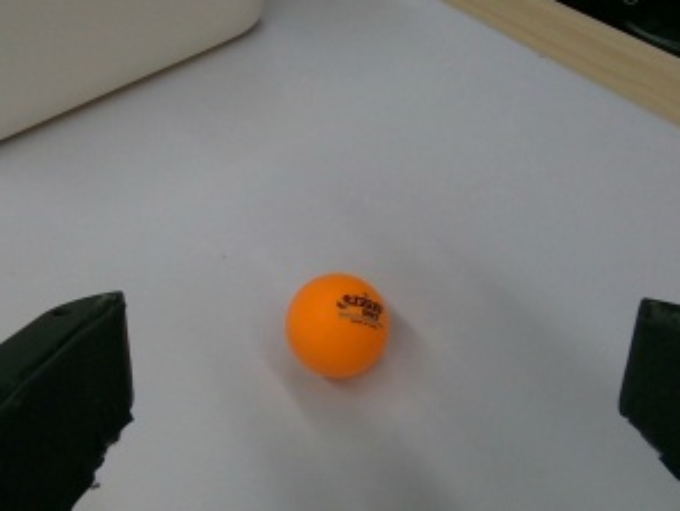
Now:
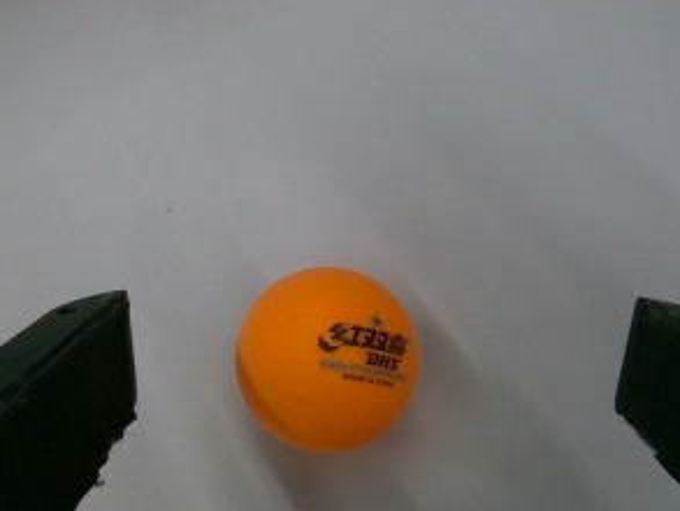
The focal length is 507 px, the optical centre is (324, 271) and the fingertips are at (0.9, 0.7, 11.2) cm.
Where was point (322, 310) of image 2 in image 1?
[337, 289]
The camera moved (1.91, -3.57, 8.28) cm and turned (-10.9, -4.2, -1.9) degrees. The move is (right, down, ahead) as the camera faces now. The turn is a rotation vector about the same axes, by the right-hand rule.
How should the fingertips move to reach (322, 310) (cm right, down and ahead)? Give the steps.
Same point in image 1: (337, 289)
Lens distortion: small
Without the rotation = (337, 289) rotated by (10.9, 4.2, 1.9) degrees = (376, 193)
Parallax in y = 193 - 310 = -117 px
Pixels from centre = 193 - 271 = -78 px
Depth = (focal length * move down - pixels from centre * move ahead) / parallax = (507 * (-3.57) - (-78) * 8.28) / (-117) = (-1809.99 - (-645.84)) / (-117) = -1164.15 / (-117) = 10.0 cm
Right of the camera = (x - centre x) * depth / focal length = (322 - 324) * 10.0 / 507 = 0.0 cm
Down from the camera = (y - centre y) * depth / focal length = (310 - 271) * 10.0 / 507 = 0.8 cm
From the fingertips = (right, down, depth) - fingertips = (0.0, 0.8, 10.0) - (0.9, 0.7, 11.2) = (-0.9, 0.1, -1.2) cm
Between the fingers? yes
